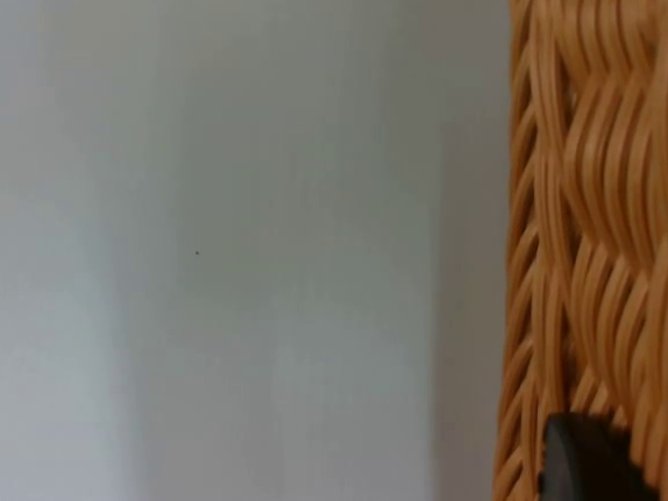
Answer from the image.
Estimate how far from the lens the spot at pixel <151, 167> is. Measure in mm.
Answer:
197 millimetres
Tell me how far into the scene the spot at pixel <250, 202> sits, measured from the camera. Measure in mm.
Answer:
210 millimetres
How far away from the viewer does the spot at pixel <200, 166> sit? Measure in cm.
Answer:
20.2 centimetres
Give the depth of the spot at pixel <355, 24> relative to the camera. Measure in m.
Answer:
0.216 metres
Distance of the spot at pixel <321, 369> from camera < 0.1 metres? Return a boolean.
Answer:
False
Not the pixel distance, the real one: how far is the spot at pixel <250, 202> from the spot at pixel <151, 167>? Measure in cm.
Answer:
3.0 centimetres
